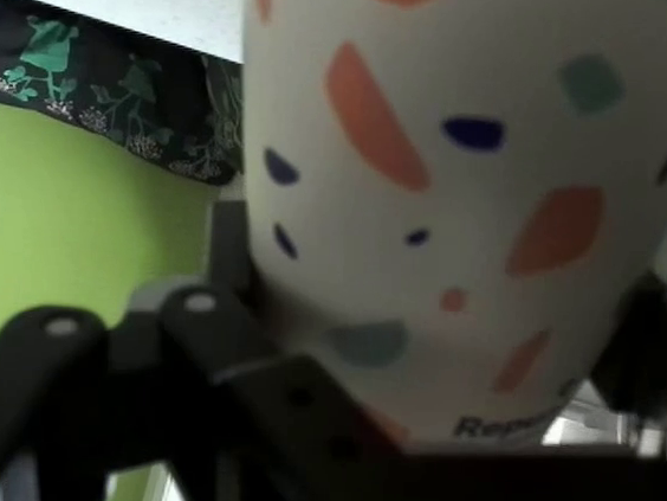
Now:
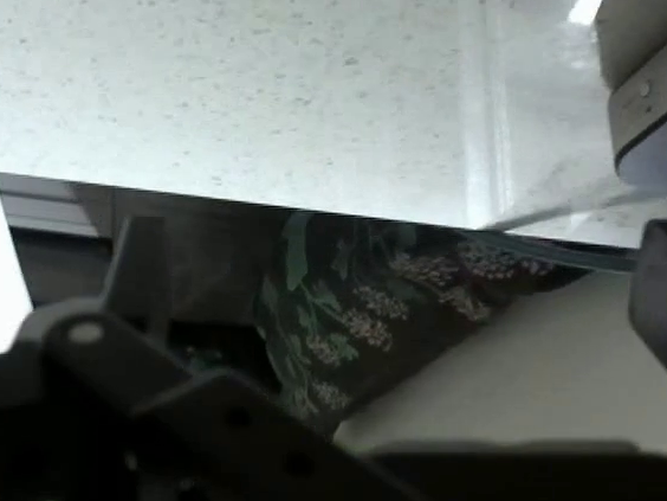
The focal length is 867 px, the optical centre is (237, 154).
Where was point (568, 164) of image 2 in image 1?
hidden
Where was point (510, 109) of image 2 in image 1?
hidden
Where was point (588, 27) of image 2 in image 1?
hidden
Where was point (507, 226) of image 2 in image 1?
hidden
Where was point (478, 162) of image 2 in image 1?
hidden
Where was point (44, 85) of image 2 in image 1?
out of view
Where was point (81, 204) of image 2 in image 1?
out of view
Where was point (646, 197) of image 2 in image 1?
hidden
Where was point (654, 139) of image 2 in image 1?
hidden
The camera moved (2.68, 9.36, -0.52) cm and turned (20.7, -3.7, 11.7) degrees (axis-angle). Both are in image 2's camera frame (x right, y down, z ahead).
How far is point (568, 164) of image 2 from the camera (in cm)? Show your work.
Same point in image 1: hidden, so can't triangulate
Depth ≈ 42.1 cm
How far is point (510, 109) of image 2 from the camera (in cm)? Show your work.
Same point in image 1: hidden, so can't triangulate
Depth ≈ 38.2 cm
